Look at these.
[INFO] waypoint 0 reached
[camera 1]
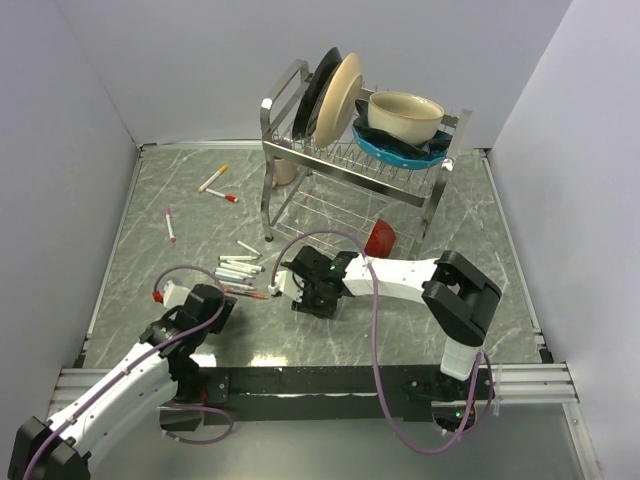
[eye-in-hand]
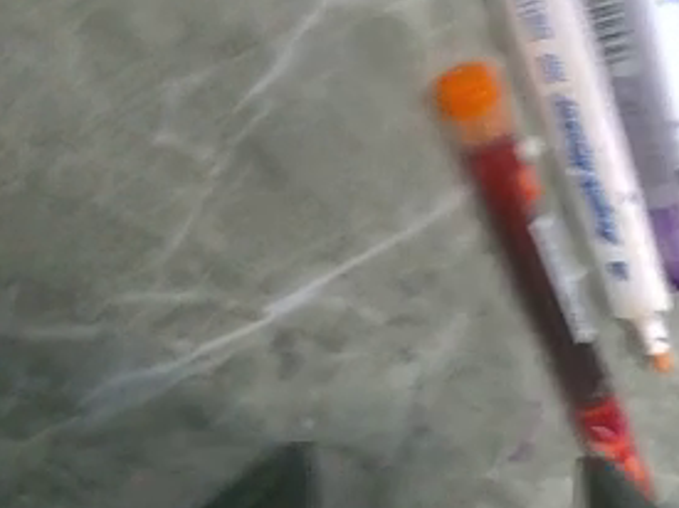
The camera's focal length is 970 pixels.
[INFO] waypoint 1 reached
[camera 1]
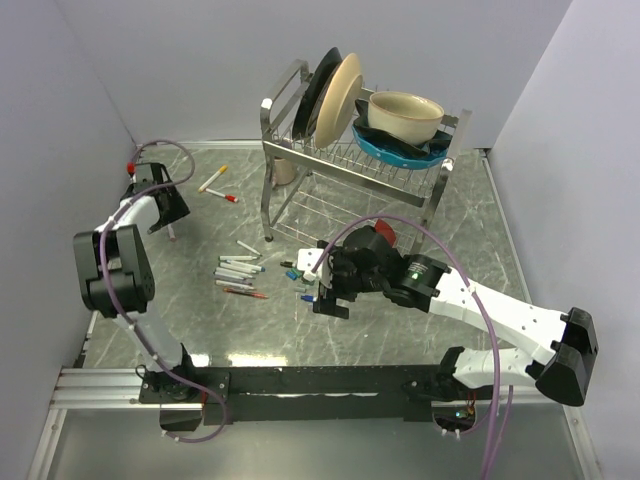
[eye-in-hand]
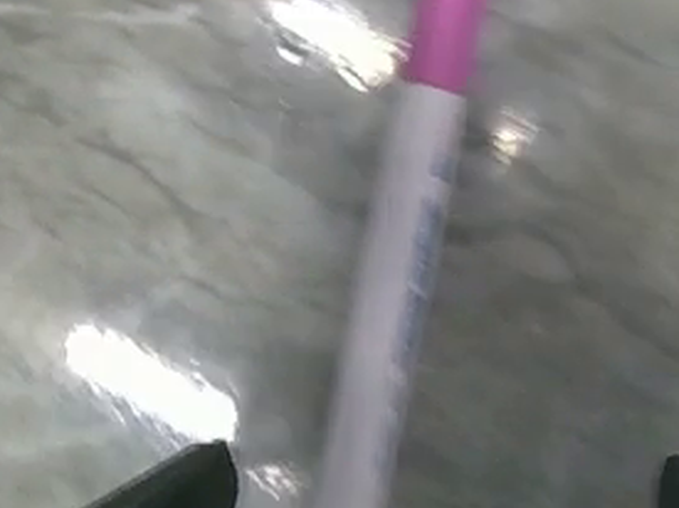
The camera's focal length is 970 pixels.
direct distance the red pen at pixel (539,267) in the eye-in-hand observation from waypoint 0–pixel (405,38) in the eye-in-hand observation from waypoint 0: 5.0 cm
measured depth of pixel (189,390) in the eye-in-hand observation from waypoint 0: 15.3 cm
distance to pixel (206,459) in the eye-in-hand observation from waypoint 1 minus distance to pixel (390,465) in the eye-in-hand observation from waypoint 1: -5.4 cm
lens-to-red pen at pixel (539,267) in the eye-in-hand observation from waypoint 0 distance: 17.9 cm
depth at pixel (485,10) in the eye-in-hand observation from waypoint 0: 16.2 cm
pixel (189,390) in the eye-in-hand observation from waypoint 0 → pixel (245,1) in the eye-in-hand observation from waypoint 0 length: 5.8 cm
